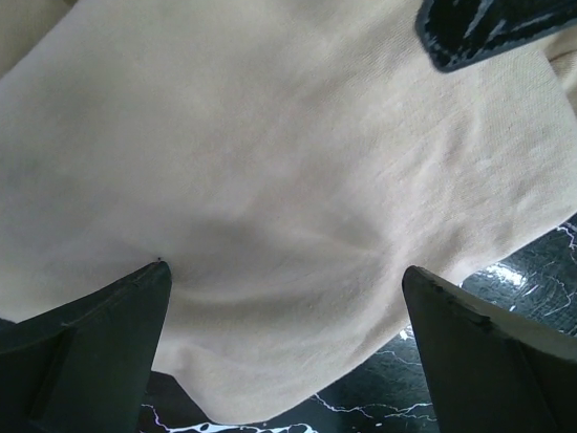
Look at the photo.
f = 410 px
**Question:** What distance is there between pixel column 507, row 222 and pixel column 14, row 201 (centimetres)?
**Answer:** Between pixel column 507, row 222 and pixel column 14, row 201, the distance is 16.8cm.

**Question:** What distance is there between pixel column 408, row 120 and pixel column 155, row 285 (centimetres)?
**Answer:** Between pixel column 408, row 120 and pixel column 155, row 285, the distance is 10.0cm.

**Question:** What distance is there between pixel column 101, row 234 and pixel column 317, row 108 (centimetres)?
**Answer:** Between pixel column 101, row 234 and pixel column 317, row 108, the distance is 7.9cm.

